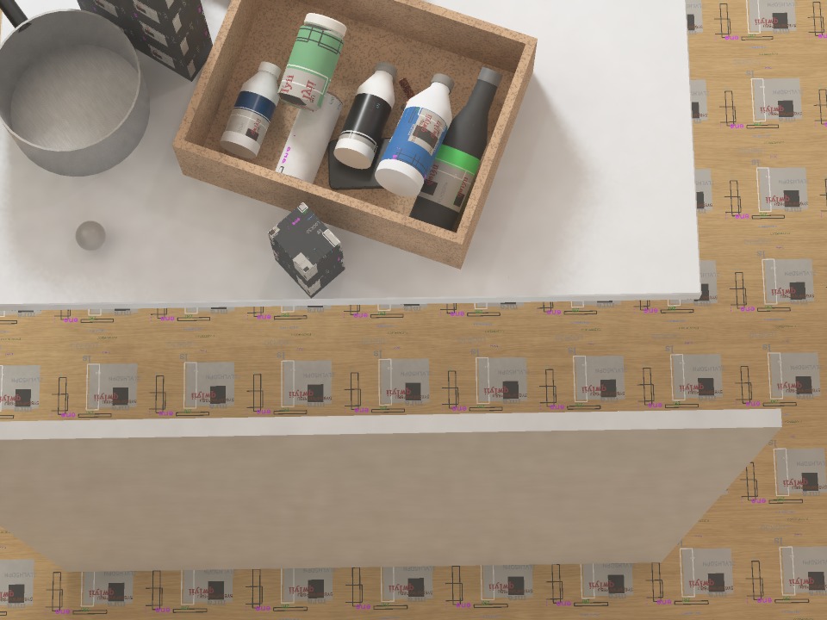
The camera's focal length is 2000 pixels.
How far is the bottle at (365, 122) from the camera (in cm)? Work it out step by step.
Actual span ≈ 15.4 cm
Endpoints: (349, 166), (388, 63)
Apparent span = sqrt((388 - 349)^2 + (166 - 63)^2) = 110 px
Depth = focal length * actual span / apparent span = 2000 * 15.4 / 110 = 280.0 cm
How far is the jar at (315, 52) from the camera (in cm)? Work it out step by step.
Actual span ≈ 12.6 cm
Endpoints: (296, 107), (328, 17)
Apparent span = sqrt((328 - 296)^2 + (107 - 17)^2) = 96 px
Depth = focal length * actual span / apparent span = 2000 * 12.6 / 96 = 262.5 cm
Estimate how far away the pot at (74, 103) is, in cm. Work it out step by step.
Actual span ≈ 22.2 cm
Endpoints: (74, 9), (74, 176)
Apparent span = 176 - 9 = 167 px
Depth = focal length * actual span / apparent span = 2000 * 22.2 / 167 = 265.9 cm
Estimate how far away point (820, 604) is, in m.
3.248
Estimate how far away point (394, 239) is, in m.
2.656
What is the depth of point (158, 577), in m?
3.268
